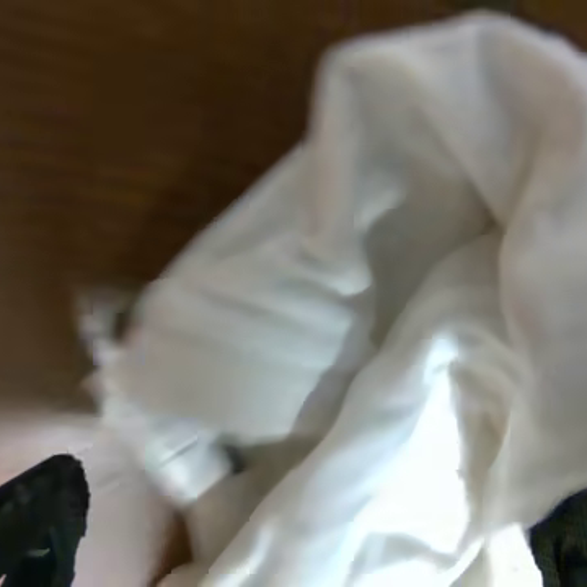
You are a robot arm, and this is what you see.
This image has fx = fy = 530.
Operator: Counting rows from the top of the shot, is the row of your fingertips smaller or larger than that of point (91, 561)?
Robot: smaller
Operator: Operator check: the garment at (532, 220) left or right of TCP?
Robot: right
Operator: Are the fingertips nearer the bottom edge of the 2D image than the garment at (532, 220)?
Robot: yes
